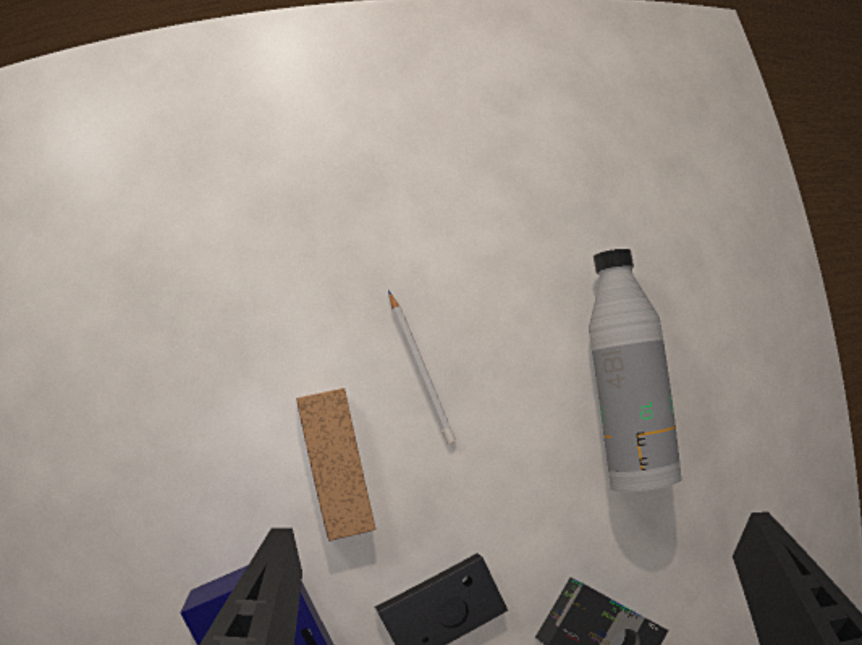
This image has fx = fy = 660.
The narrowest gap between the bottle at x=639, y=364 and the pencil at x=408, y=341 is 11.1 cm.
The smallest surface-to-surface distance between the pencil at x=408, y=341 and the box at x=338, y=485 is 5.4 cm.
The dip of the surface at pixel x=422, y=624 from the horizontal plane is 0 degrees.
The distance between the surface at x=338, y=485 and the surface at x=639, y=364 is 22.6 cm.
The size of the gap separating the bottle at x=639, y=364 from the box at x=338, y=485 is 17.8 cm.
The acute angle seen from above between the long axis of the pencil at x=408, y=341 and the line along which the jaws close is 68 degrees.
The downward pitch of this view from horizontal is 74 degrees.
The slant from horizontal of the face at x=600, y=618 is 0 degrees.
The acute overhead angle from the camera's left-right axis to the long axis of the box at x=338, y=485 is 78 degrees.
